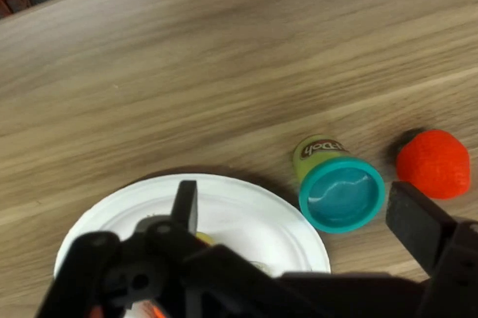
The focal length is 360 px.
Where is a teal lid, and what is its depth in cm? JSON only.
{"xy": [343, 191], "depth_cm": 21.8}
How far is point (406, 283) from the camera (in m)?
0.094
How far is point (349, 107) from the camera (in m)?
0.248
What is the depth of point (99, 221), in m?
0.255
